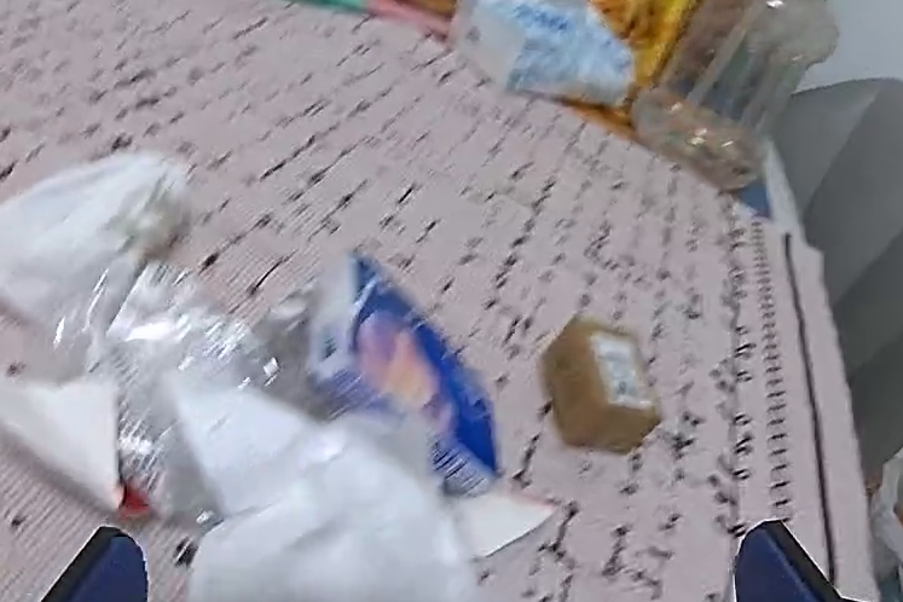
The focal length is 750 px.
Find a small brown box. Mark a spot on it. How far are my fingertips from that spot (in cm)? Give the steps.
Where the fingertips would meet: pixel (433, 522), depth ~ 13.1 cm
Small brown box: pixel (595, 371), depth ~ 27.2 cm
Ahead = object depth - fingertip depth = 27.2 - 13.1 = 14.1 cm
Right of the fingertips ~ 6.0 cm
Down from the fingertips ~ -1.9 cm
Distance = sqrt(ahead**2 + right**2 + down**2) = sqrt(14.1**2 + 6.0**2 + (-1.9)**2) = 15.4 cm
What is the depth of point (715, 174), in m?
0.564
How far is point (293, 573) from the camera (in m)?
0.156
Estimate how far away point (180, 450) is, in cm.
16.6
